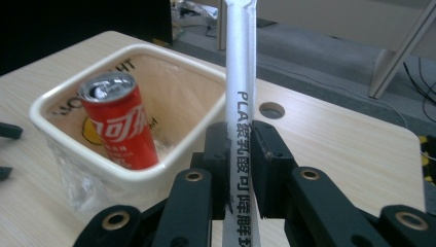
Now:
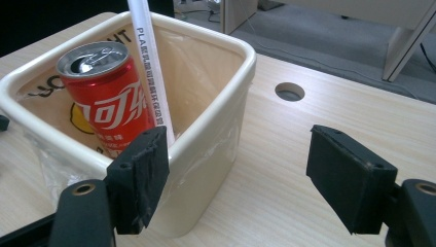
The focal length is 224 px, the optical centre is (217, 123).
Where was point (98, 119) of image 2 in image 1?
[108, 134]
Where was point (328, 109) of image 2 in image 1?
[304, 127]
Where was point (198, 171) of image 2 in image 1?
hidden
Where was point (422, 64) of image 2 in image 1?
[405, 82]
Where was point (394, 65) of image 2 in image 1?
[379, 83]
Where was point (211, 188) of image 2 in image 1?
hidden
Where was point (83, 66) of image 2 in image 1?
[99, 92]
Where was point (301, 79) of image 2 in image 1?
[283, 99]
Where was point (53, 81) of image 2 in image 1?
[72, 102]
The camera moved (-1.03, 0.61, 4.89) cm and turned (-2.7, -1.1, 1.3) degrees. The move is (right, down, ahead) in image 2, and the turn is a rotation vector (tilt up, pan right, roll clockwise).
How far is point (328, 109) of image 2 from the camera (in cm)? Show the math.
In image 1: (304, 127)
Lens distortion: small
With the camera's turn undone = (304, 127) rotated by (2.7, 1.1, -1.3) degrees = (309, 114)
Disparity in x = 309 - 328 = -19 px
Pixels from centre = 309 - 217 = 92 px
Depth = (focal length · move right - pixels from centre · move ahead) / disparity = (224 · (-1.03) - 92 · 4.89) / (-19) = (-230.72 - 449.88) / (-19) = -680.6 / (-19) = 35.8 cm
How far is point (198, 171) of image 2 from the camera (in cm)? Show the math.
In image 1: hidden, so can't triangulate
Depth ≈ 17.5 cm
